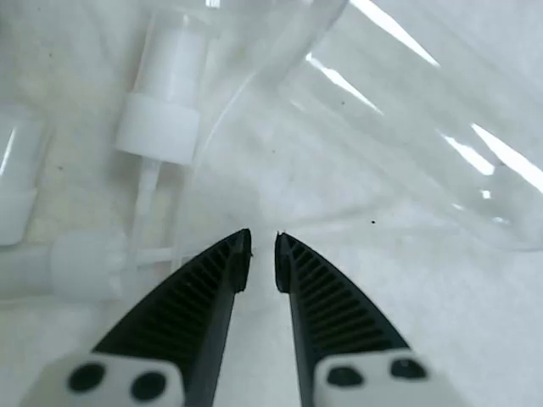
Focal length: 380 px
the camera and point (x=170, y=24) more than 0.23 m apart?
=> no
the camera and point (x=125, y=134) more than 0.2 m apart?
=> no
the camera and point (x=77, y=185) more than 0.095 m apart?
=> yes
